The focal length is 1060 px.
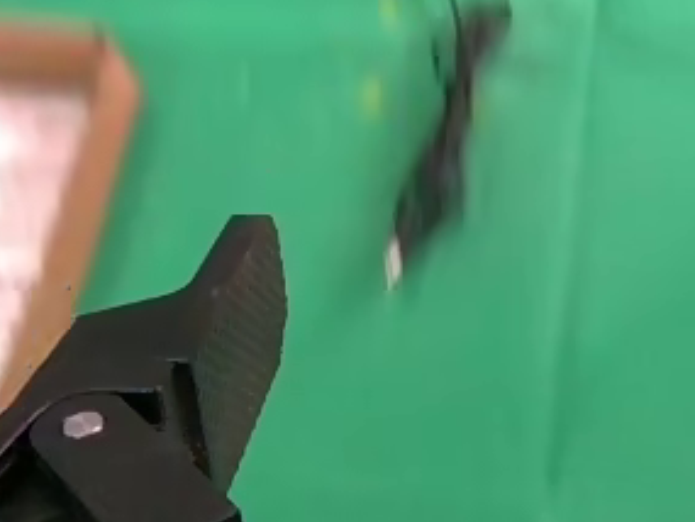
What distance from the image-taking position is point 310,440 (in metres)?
0.488

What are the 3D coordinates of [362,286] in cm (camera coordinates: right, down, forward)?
(0.9, 1.2, 51.3)

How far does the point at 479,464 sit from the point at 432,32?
0.232 meters

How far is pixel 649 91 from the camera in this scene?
52.7 cm

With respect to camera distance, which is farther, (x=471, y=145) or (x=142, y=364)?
(x=471, y=145)

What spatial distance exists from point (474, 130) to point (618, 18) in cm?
10.3

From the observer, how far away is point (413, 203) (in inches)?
20.67

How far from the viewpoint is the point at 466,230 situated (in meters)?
0.514

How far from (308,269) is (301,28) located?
0.142m

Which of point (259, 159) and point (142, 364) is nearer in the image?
point (142, 364)

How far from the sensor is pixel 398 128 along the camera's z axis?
54.4cm

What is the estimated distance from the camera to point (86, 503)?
101 mm

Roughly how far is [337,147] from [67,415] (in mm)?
439

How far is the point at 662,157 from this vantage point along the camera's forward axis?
0.511 m

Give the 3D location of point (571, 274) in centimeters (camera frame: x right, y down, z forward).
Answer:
(10.7, 0.7, 49.6)

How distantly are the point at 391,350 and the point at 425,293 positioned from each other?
31 mm

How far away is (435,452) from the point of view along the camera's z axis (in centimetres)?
47.5

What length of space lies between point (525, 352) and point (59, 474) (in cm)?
39.5

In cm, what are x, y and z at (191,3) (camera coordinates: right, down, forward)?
(-8.2, -14.1, 59.8)

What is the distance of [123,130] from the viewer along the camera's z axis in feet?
1.849
